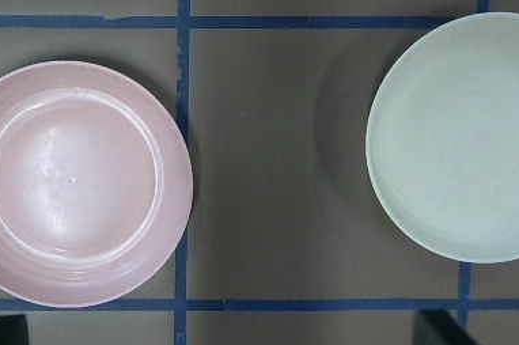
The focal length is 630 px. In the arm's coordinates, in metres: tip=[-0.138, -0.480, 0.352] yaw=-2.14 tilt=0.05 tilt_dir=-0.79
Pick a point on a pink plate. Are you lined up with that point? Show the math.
Pink plate: at (65, 166)
Spot straight below the gripper: (182, 142)
Gap right in the image ≈ -0.097 m
Gap up in the image ≈ -0.021 m
Image right, in the arm's axes = (cos(yaw), sin(yaw)) = (cos(-2.14), sin(-2.14)) = (-0.539, -0.842)
Image up, in the arm's axes = (-sin(yaw), cos(yaw)) = (0.842, -0.539)
Move = gap right × image right + gap up × image up = -0.097 × (-0.539, -0.842) + (-0.021) × (0.842, -0.539) = (0.035, 0.093) m
Target = tip + move = (-0.138, -0.480) + (0.035, 0.093) = (-0.103, -0.387) m
Distance to move = √(0.035² + 0.093²) = 0.099 m
Lined up (within 0.02 m)? 0.099 ≥ 0.02, so no
